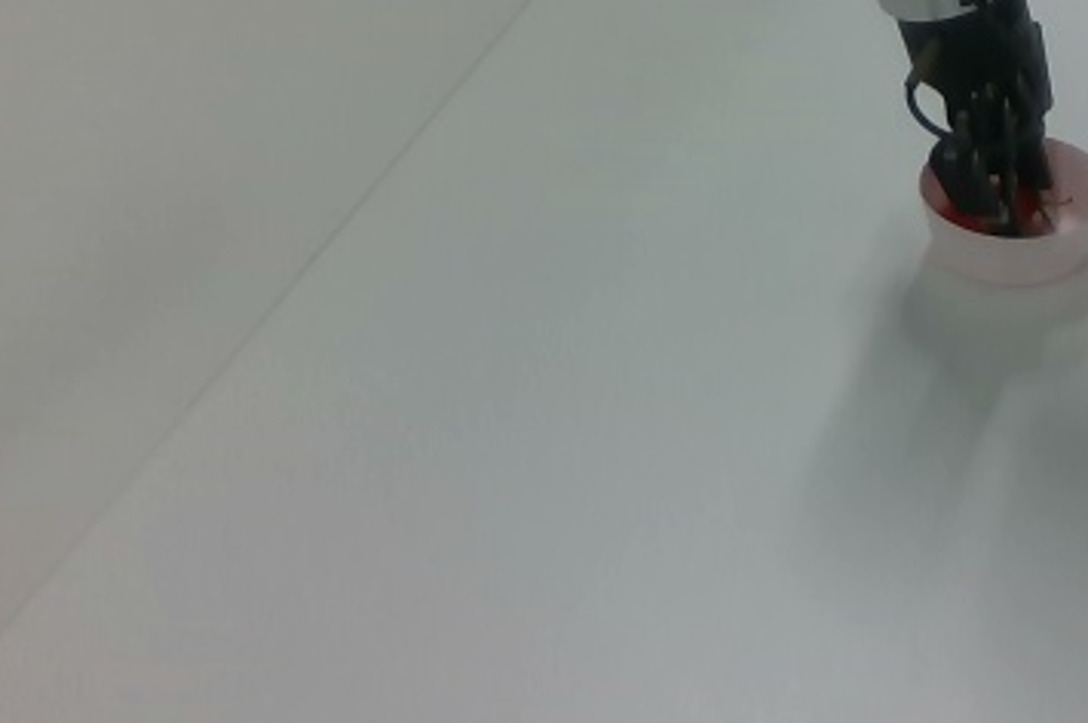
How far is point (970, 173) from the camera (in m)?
1.079
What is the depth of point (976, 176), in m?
1.083
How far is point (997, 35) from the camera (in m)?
1.061
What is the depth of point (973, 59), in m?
1.066
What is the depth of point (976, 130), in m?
1.090
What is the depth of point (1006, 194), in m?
1.121
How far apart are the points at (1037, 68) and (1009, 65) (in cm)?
9.3
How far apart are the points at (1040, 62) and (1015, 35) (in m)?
0.100
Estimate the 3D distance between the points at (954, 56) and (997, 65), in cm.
2.6
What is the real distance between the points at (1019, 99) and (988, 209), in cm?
7.6
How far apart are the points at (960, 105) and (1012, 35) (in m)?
0.051
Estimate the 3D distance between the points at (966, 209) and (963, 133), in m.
0.053
